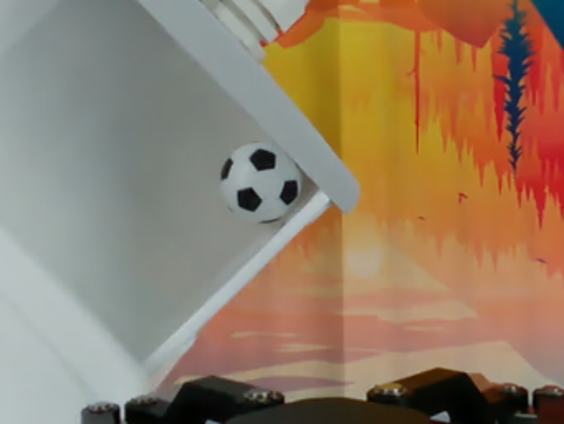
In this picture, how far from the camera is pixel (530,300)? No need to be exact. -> ~490 mm.
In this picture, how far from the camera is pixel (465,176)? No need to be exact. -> ~488 mm.
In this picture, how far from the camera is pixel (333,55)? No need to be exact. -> ~489 mm.
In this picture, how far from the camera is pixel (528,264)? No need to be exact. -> ~489 mm.
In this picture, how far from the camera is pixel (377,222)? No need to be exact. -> ~493 mm.
